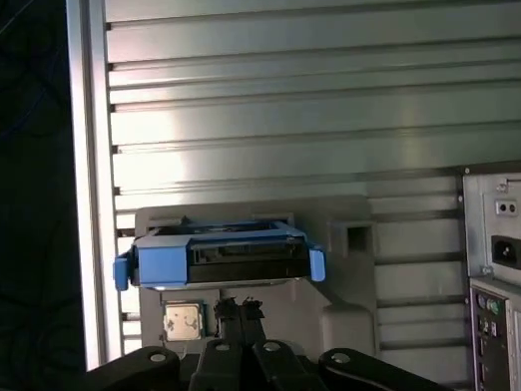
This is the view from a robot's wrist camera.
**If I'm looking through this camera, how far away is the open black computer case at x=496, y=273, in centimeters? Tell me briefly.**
In camera coordinates, the open black computer case at x=496, y=273 has a depth of 33.5cm.

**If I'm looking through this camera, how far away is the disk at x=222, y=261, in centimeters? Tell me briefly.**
In camera coordinates, the disk at x=222, y=261 has a depth of 21.6cm.

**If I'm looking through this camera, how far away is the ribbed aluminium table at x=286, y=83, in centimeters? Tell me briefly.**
In camera coordinates, the ribbed aluminium table at x=286, y=83 has a depth of 37.0cm.

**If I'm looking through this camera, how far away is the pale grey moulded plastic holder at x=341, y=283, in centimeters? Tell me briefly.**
In camera coordinates, the pale grey moulded plastic holder at x=341, y=283 has a depth of 36.1cm.

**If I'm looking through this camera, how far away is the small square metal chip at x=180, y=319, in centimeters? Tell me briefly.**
In camera coordinates, the small square metal chip at x=180, y=319 has a depth of 35.0cm.

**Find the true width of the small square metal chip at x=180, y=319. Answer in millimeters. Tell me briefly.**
The width of the small square metal chip at x=180, y=319 is 35mm.

